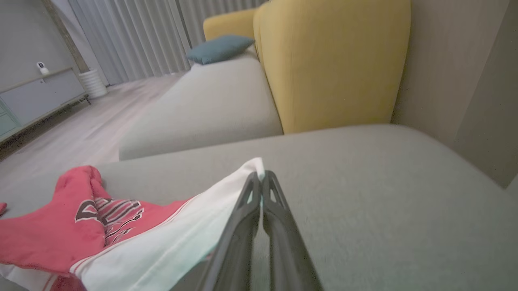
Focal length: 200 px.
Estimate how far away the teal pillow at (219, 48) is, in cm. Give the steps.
True span ≈ 51.8 cm
Edge pixels: (191, 59), (250, 38)
Span in the image = √((250 − 191)² + (59 − 38)²) = 63 px
Distance = focal length × true span / span in the image = 200 × 51.8 / 63 = 164.4 cm
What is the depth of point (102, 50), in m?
3.248
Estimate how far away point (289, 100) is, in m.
0.554
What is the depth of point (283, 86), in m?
0.551
